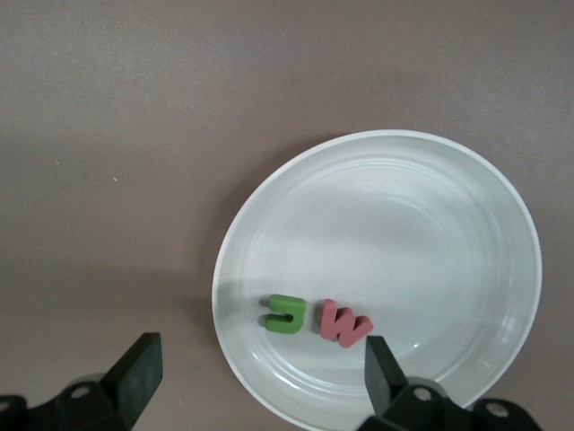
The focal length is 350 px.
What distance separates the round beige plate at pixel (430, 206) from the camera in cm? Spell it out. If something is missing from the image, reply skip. twenty-two centimetres
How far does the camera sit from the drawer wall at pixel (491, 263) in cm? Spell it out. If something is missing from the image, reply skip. skip
